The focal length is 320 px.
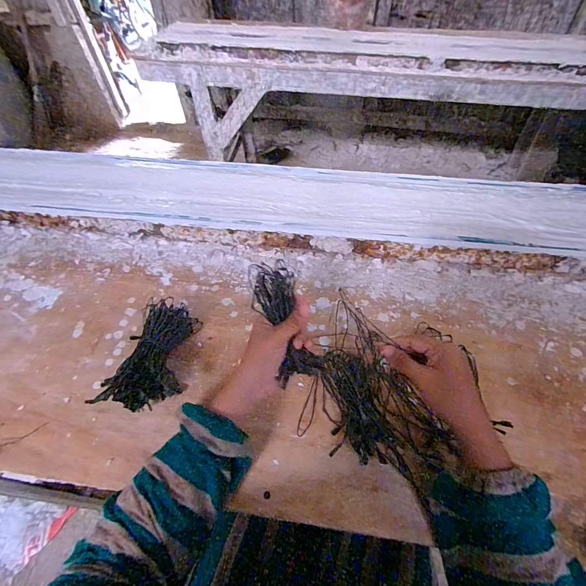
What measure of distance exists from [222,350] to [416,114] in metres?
2.35

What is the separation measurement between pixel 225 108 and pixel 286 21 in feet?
3.34

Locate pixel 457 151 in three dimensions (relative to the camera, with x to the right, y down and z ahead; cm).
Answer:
(115.0, -98.9, 219.4)

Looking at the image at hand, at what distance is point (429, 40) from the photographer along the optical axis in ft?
3.91

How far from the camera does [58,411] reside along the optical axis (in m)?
0.42

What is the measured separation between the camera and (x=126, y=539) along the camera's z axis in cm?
29.6

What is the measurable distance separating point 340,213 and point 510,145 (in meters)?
2.23

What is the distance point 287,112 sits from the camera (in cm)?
225.0

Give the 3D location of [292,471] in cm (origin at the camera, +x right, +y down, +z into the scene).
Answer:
(0.0, 20.7, 37.5)

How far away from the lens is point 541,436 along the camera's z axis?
0.39 m

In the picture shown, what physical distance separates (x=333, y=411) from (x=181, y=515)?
197mm

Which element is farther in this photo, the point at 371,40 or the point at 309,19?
the point at 309,19

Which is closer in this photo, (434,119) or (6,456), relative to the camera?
(6,456)

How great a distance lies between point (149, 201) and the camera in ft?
1.96

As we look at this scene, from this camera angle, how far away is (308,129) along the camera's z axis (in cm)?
229.3

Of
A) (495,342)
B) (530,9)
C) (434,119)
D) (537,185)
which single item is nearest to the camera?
(495,342)

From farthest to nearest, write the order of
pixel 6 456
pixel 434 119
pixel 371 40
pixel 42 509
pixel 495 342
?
pixel 434 119, pixel 371 40, pixel 42 509, pixel 495 342, pixel 6 456

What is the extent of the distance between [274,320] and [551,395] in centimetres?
38.5

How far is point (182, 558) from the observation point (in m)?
0.32

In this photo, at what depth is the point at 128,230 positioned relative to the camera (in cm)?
60.5

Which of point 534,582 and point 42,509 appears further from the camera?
point 42,509

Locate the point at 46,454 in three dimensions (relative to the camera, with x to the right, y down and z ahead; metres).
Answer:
(-0.296, 0.194, 0.394)

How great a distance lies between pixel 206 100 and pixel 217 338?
1225 millimetres
